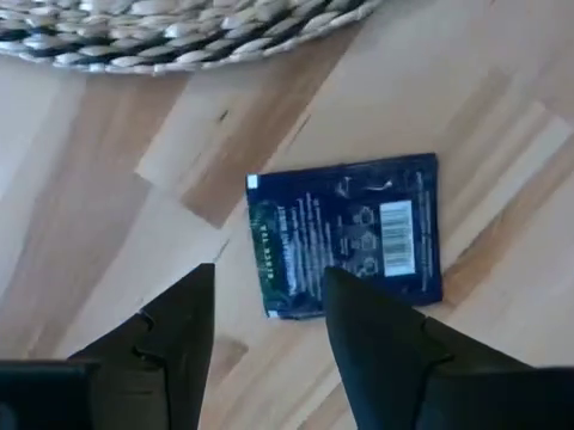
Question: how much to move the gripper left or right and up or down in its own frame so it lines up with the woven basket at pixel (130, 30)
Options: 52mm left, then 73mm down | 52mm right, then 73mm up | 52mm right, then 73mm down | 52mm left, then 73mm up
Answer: 52mm left, then 73mm up

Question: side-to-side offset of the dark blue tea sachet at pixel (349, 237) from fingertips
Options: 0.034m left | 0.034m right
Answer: 0.034m right

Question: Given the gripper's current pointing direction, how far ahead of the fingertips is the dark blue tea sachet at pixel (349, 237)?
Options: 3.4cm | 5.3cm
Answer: 5.3cm

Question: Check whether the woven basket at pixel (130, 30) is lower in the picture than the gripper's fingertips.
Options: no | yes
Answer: no

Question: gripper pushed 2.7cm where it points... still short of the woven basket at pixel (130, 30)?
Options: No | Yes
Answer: Yes

